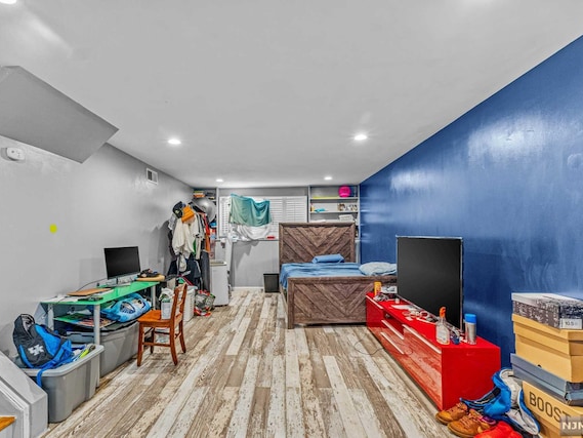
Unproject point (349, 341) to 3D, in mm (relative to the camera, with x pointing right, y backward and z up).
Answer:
(724, -3725, -1527)

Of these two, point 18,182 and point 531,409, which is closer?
point 531,409

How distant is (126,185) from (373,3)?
12.1 ft

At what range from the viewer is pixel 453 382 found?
2205mm

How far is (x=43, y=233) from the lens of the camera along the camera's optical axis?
2.60 m

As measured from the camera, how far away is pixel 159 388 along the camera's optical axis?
2551mm

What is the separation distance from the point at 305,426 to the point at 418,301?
162 cm

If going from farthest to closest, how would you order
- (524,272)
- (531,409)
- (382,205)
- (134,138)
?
(382,205) > (134,138) > (524,272) > (531,409)

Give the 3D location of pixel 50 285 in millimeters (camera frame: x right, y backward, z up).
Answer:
(-2256, -2666, -623)

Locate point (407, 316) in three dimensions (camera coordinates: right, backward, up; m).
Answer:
(1.14, -2.96, -0.96)

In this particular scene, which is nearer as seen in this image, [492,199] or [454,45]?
[454,45]

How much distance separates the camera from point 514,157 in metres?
2.24

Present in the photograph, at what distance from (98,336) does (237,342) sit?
1552 millimetres

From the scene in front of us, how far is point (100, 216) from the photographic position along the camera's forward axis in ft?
11.2

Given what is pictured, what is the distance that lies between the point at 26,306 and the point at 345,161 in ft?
13.8

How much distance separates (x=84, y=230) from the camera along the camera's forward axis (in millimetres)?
3129

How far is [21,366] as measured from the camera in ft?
7.02

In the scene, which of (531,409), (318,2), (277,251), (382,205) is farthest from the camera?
(277,251)

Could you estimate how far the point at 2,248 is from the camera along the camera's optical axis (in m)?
2.19

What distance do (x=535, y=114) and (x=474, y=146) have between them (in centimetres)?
61

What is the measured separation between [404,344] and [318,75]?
252 centimetres

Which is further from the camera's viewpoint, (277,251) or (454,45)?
(277,251)

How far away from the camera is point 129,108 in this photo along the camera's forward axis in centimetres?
254
